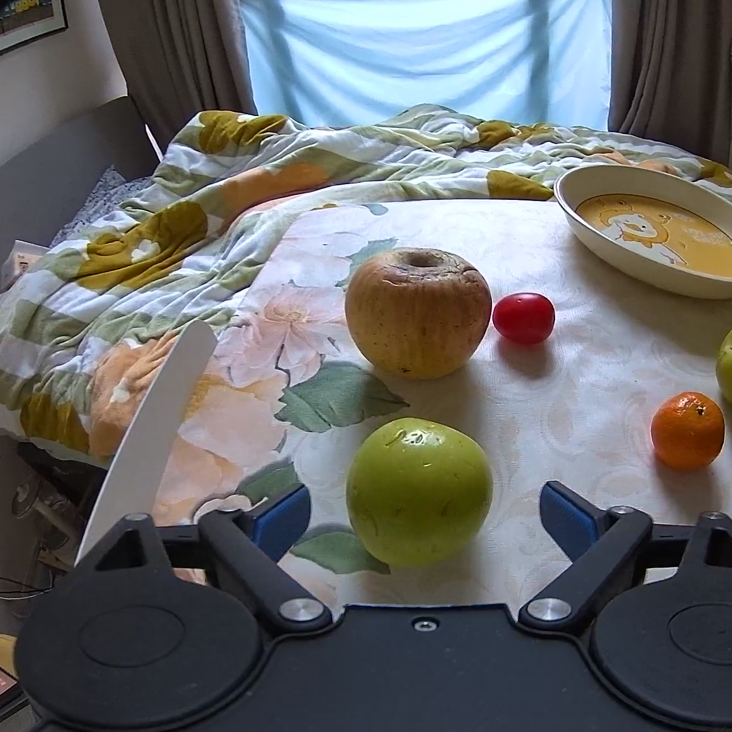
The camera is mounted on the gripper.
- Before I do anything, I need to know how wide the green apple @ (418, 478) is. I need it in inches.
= 1.9
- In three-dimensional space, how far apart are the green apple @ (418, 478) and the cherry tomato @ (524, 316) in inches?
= 4.7
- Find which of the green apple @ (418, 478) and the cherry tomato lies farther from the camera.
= cherry tomato
